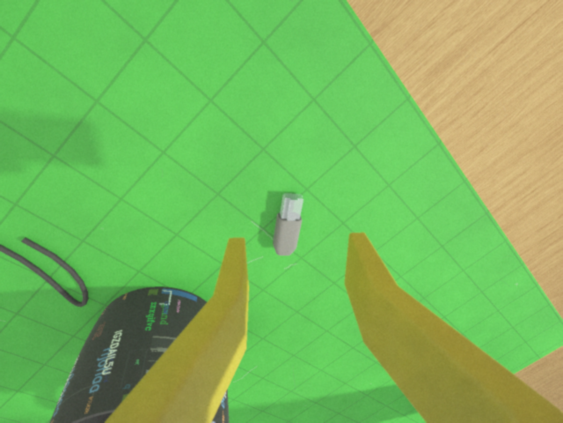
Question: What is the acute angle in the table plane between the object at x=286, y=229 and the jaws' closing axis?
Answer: 81 degrees.

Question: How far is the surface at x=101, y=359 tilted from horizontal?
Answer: 89 degrees.

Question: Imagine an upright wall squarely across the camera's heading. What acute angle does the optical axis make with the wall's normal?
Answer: 57 degrees.

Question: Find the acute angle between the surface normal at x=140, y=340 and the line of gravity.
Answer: 88 degrees.

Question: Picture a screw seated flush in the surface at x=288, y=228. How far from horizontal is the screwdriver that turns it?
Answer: 90 degrees.

